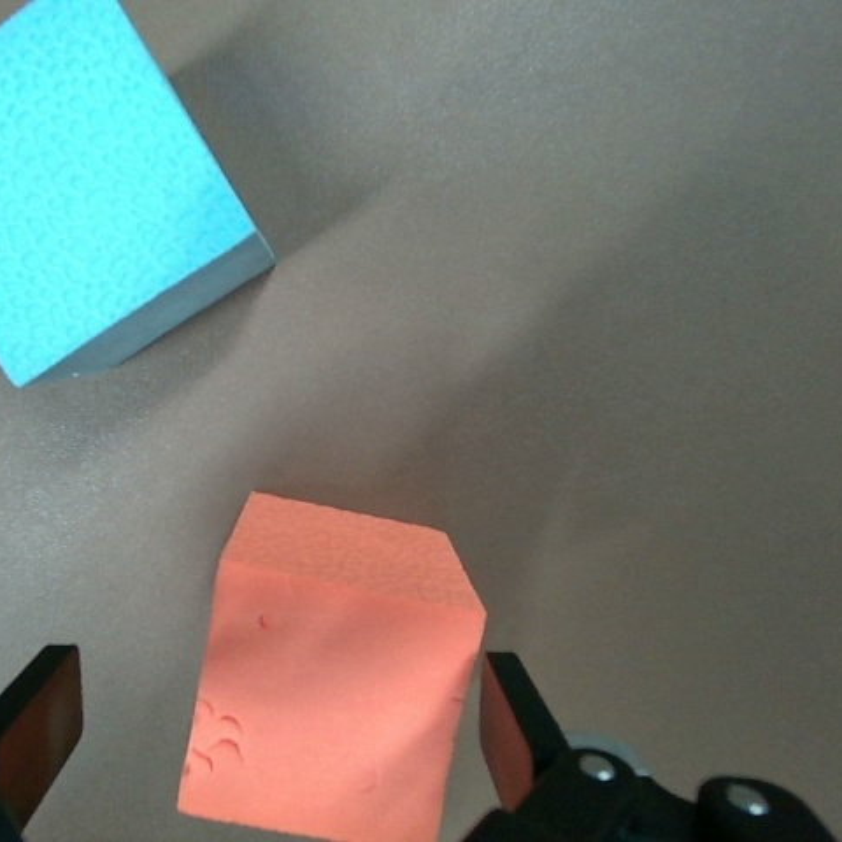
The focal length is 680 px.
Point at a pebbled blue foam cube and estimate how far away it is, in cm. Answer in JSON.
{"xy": [48, 167], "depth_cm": 13.2}
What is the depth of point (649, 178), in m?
0.19
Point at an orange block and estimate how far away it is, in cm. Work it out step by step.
Pixel: (348, 618)
Opposite edges: (207, 650), (462, 701)
Span in the image = √((462 − 207)² + (701 − 650)²) = 260 px
Physical span ≈ 5.7 cm
Distance from the camera = focal length × physical span / span in the image = 680 × 5.7 / 260 = 14.9 cm
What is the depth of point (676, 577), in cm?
20.5
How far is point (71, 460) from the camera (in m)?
0.20
